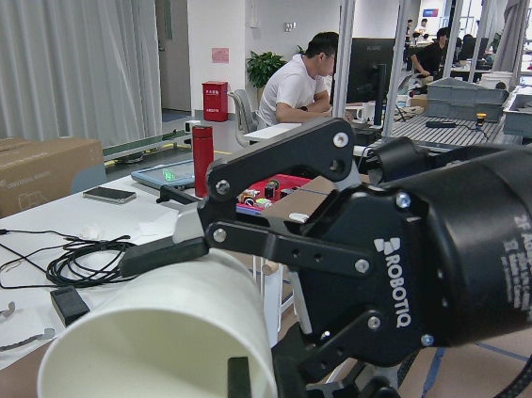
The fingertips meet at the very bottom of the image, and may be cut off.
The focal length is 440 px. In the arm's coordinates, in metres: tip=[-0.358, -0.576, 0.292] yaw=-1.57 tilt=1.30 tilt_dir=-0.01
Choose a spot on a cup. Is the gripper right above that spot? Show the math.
Cup: at (143, 358)
Going straight down, the gripper lands at: (266, 384)
Offset right in the picture ~ -0.052 m
Offset up in the picture ~ 0.032 m
Picture right, in the arm's axes = (cos(yaw), sin(yaw)) = (cos(-1.57), sin(-1.57)) = (0.001, -1.000)
Picture up, in the arm's axes = (-sin(yaw), cos(yaw)) = (1.000, 0.001)
Move = offset right * picture right + offset up * picture up = -0.052 * (0.001, -1.000) + 0.032 * (1.000, 0.001) = (0.032, 0.052) m
Target = tip + move = (-0.358, -0.576) + (0.032, 0.052) = (-0.326, -0.524) m
Length of the move = sqrt(0.032**2 + 0.052**2) = 0.061 m
Lined up (within 0.02 m)? 0.061 >= 0.02, so no
